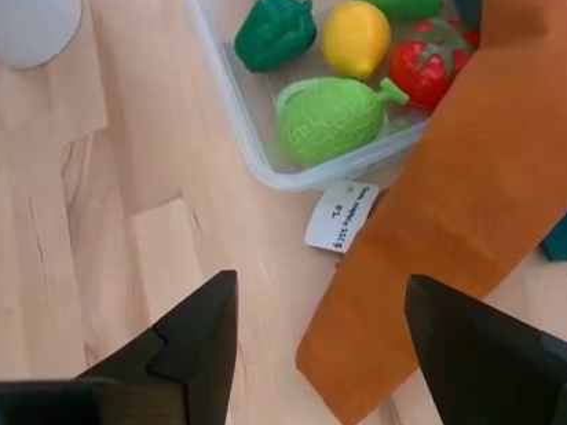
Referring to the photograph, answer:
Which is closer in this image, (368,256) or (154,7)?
(368,256)

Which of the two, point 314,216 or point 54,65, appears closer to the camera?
point 314,216

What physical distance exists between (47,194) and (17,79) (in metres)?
0.12

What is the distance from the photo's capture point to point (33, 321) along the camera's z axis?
1.029ft

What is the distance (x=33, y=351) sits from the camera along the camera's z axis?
12.10 inches

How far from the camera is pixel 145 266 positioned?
306 millimetres

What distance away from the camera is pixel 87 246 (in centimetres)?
32.0

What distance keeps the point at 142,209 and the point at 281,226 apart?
0.340 ft

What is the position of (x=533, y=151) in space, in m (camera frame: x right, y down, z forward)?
(0.113, -0.027, 0.203)

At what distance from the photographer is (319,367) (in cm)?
24.2

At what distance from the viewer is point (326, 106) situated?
255mm

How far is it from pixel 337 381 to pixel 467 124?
0.472ft

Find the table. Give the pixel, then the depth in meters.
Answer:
(46,282), 0.320 meters

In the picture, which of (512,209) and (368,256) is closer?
(512,209)

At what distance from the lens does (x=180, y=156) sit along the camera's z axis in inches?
12.71

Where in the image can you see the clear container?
(237, 103)

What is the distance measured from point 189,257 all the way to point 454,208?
0.17 metres

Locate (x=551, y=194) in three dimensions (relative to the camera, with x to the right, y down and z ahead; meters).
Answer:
(0.124, -0.008, 0.209)

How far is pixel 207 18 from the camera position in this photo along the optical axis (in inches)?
10.71
